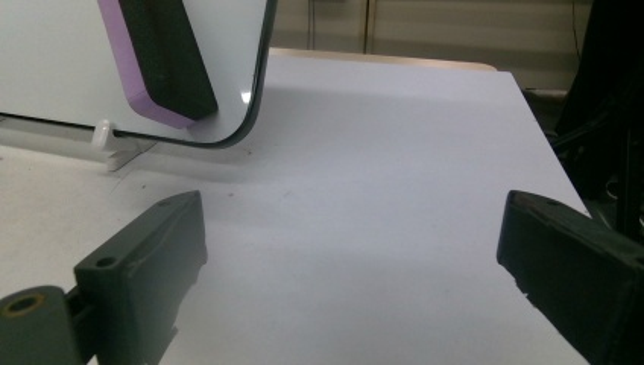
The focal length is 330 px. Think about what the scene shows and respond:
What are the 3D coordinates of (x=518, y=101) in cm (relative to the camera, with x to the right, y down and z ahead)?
(19.3, -7.9, 32.2)

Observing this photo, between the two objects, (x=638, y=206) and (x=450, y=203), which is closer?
(x=450, y=203)

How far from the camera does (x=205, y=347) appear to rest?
14.0cm

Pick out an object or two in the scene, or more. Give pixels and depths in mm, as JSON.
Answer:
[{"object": "eraser", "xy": [163, 58], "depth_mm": 180}]

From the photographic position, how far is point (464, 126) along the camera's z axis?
0.935 ft

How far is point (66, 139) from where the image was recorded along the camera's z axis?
0.903ft

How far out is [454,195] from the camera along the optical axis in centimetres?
21.4

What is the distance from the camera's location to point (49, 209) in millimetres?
207

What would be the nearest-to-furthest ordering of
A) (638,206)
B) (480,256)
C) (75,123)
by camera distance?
(480,256) → (75,123) → (638,206)

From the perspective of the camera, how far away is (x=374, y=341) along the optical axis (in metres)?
0.141

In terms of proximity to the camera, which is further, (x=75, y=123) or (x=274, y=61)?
(x=274, y=61)

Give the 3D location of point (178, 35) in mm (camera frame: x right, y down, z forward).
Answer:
(-88, -90, 201)

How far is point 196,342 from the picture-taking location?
141 mm

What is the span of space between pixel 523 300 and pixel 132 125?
255 mm

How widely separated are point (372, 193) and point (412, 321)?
0.288 feet

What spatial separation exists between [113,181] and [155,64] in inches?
3.93

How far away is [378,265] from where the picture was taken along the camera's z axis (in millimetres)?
171

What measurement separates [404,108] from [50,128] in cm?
32.0
